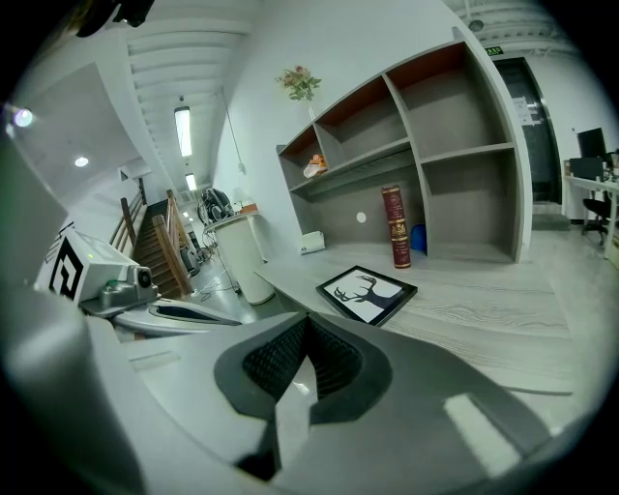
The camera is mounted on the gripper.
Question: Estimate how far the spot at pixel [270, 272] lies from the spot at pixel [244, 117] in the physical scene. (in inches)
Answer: about 59.7 in

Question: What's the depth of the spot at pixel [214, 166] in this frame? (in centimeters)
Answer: about 269.7 cm

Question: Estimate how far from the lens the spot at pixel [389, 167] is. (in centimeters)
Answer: about 46.0 cm

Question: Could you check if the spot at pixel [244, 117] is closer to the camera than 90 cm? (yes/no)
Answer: no

